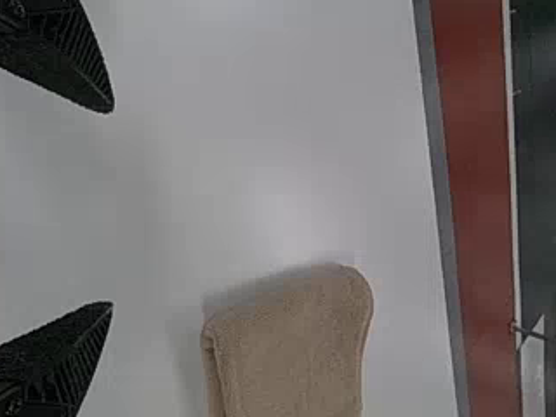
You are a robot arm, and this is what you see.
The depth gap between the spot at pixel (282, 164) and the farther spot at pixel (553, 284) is 3.23 metres.
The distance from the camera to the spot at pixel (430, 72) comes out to 2.01 metres.
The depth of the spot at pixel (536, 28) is 2.75 metres.
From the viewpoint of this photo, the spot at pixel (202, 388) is 0.31 metres away.
